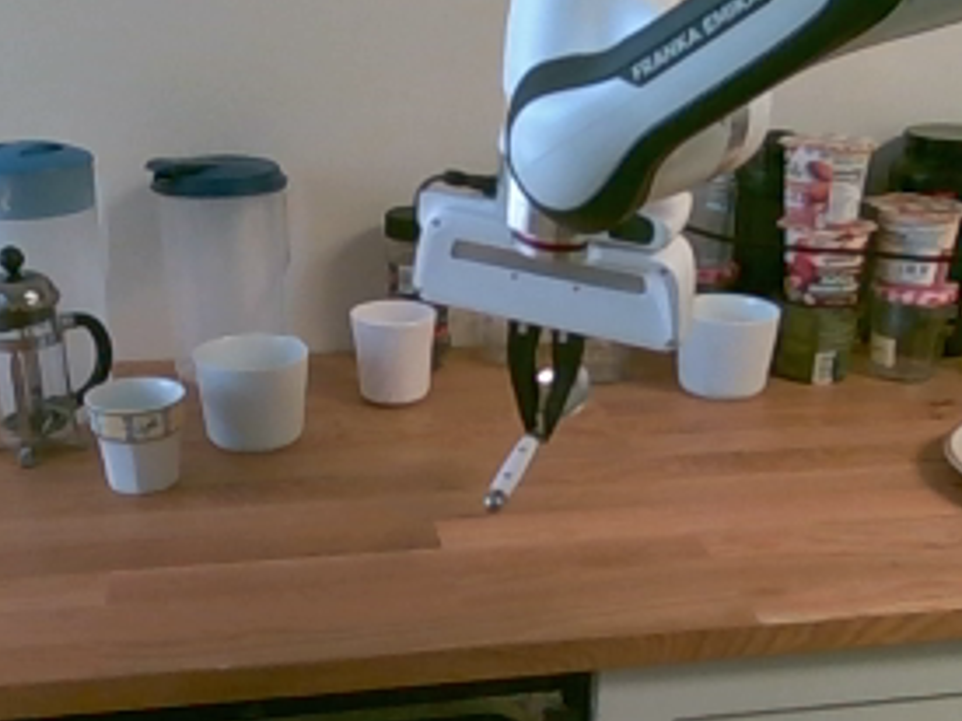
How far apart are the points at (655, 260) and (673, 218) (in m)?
0.029
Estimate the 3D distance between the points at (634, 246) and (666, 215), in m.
0.029
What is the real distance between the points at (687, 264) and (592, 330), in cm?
7.9
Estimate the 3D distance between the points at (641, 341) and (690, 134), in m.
0.245
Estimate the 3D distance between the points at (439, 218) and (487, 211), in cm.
3.4
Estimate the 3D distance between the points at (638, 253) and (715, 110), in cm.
20.8
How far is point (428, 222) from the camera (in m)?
0.969
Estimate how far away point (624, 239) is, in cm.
90.6
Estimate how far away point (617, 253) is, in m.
0.918
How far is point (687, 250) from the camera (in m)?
0.938
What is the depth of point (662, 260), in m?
0.912
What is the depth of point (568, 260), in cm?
94.8
